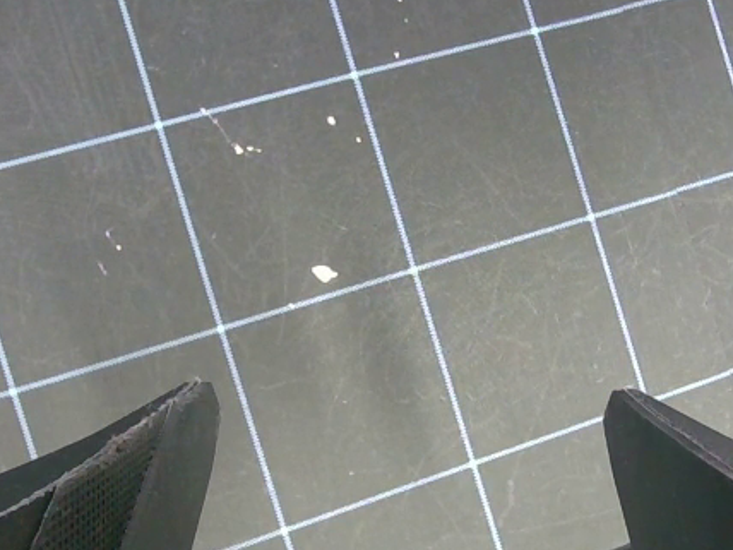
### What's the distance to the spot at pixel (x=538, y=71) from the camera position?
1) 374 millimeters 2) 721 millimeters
1)

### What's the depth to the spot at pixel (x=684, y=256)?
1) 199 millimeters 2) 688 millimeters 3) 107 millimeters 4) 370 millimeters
4)

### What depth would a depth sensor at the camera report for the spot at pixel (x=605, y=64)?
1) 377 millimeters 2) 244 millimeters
1)

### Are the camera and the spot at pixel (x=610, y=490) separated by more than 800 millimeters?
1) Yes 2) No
2)

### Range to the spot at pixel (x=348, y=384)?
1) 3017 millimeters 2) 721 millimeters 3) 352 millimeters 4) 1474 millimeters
3)

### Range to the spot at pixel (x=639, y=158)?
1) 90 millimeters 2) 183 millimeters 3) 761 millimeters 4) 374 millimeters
4)

